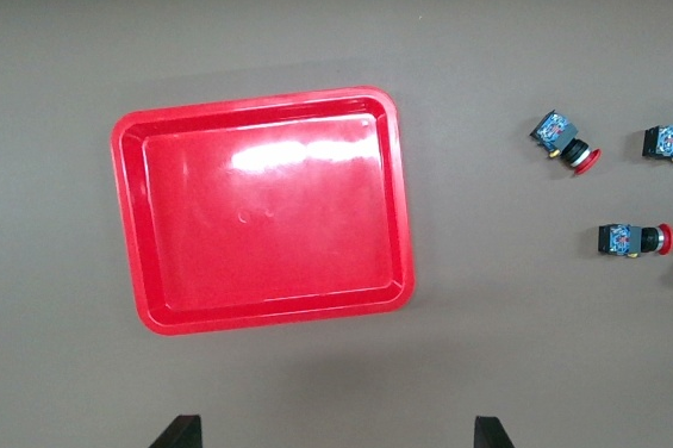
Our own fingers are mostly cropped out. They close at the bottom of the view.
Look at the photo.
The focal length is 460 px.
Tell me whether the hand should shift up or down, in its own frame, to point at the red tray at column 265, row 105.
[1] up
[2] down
1
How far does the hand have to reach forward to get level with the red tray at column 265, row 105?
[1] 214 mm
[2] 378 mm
2
